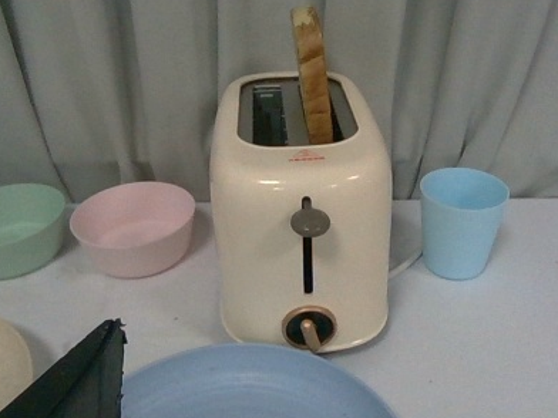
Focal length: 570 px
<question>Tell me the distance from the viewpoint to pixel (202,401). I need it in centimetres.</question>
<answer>40.0 cm</answer>
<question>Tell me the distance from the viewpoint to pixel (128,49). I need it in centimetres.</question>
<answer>53.8 cm</answer>
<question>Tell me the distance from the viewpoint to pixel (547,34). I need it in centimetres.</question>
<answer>51.4 cm</answer>
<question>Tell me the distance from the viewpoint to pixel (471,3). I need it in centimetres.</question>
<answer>49.2 cm</answer>
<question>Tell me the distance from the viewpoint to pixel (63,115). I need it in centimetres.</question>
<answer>57.0 cm</answer>
